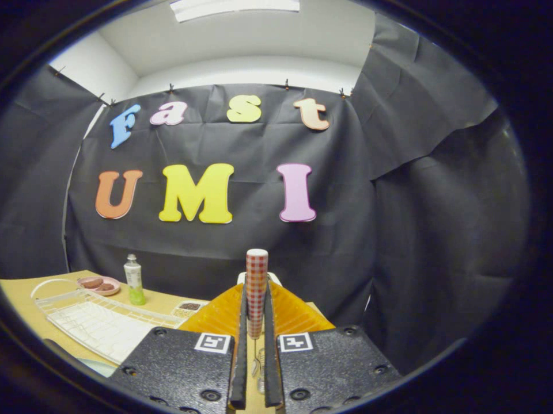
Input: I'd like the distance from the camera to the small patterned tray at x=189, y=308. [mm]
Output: 503 mm
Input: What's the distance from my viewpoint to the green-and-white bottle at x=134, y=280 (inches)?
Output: 17.0 in
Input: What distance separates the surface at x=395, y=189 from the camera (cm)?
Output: 68.7 cm
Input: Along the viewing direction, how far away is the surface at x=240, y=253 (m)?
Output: 0.749 m
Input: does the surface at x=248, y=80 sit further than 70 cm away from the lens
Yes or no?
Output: Yes
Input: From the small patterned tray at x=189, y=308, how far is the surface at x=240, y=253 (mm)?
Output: 341 mm
